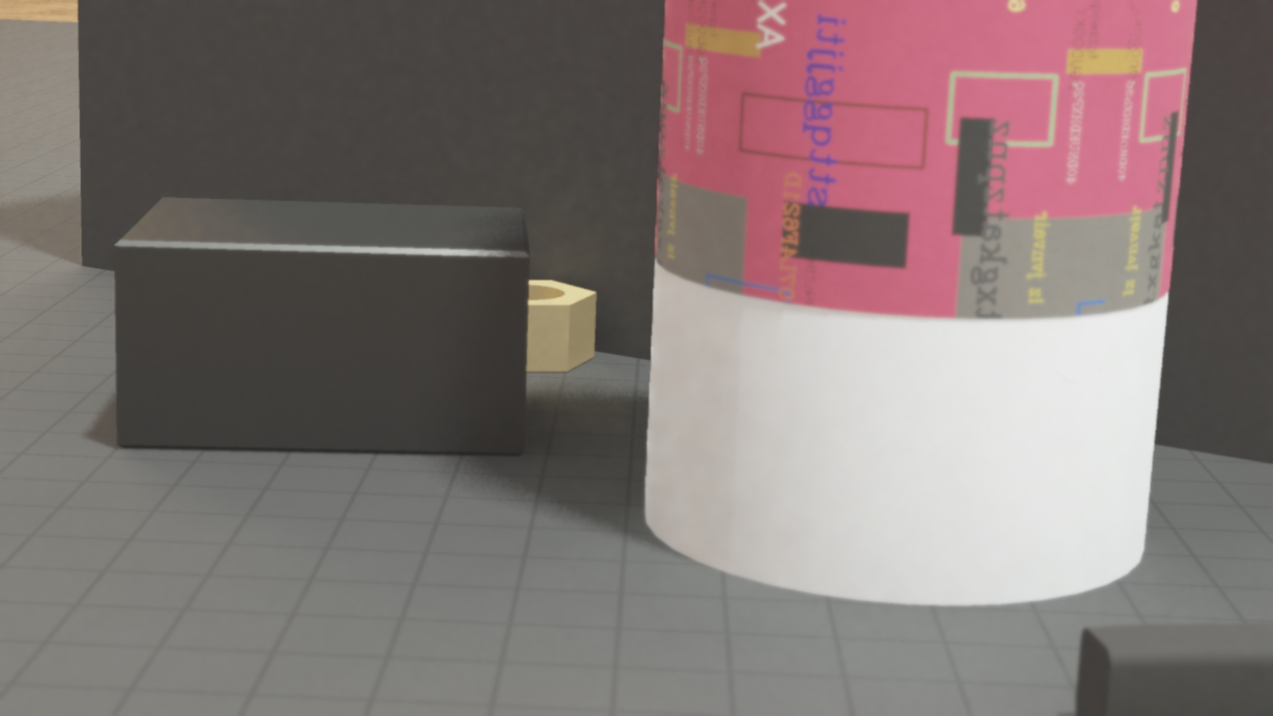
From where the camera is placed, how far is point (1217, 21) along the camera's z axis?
366mm

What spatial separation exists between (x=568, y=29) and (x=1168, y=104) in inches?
6.52

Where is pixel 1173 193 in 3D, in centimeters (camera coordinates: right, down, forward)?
(7.6, -2.3, 30.3)

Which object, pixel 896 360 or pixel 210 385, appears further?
pixel 210 385

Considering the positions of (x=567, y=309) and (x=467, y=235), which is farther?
(x=567, y=309)

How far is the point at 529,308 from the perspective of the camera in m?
0.417

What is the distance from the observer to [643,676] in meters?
0.262

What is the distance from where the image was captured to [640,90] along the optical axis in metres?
0.425

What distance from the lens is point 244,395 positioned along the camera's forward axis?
0.353 metres

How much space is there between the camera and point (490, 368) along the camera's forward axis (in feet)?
1.164

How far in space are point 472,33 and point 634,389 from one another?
0.087 metres

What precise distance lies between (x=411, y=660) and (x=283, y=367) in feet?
0.327

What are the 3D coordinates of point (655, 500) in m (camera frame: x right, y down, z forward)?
(0.003, 0.021, 0.319)

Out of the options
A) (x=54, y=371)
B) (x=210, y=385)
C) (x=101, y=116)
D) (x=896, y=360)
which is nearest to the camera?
(x=896, y=360)

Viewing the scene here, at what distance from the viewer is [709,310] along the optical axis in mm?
299

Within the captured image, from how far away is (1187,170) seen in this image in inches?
14.68

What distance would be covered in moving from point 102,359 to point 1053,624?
209 millimetres

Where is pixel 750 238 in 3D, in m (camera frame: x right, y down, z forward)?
(0.016, -0.016, 0.292)

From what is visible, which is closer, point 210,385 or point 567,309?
point 210,385

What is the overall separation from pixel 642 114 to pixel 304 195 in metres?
0.089

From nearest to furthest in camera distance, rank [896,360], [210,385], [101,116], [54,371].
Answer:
[896,360] < [210,385] < [54,371] < [101,116]

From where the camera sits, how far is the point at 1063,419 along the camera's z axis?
0.958 ft

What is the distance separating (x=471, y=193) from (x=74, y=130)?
0.356 meters
